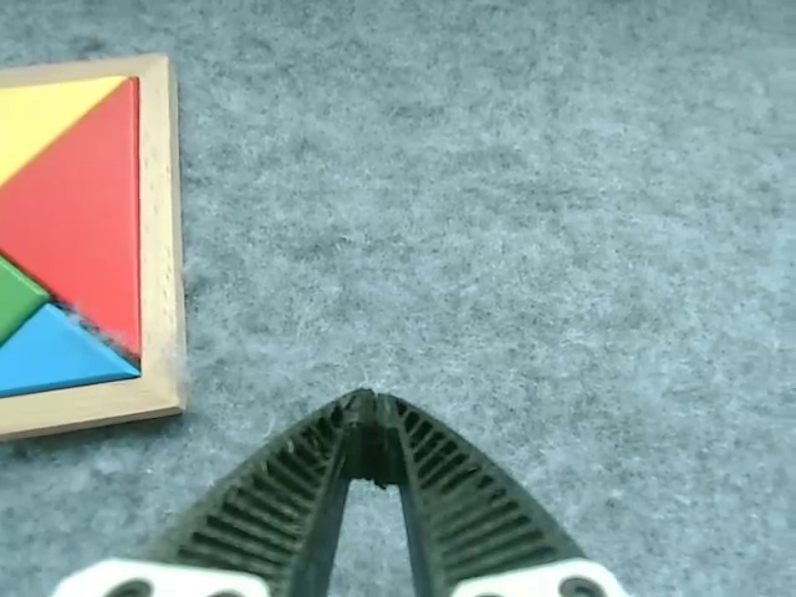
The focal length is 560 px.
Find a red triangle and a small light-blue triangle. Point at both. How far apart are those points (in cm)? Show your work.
Red triangle: pixel (70, 204), depth ≈ 16.5 cm
Small light-blue triangle: pixel (51, 353), depth ≈ 14.9 cm
Offset across the image ≈ 4.3 cm
Depth offset = 16.5 − 14.9 = 1.6 cm
Total distance = √(offset across the image² + depth offset²) = √(4.3² + 1.6²) = 4.6 cm
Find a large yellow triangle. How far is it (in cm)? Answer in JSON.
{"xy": [37, 112], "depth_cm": 17.7}
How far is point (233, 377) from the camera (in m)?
0.159
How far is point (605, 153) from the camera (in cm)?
19.7
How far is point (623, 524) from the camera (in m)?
0.151
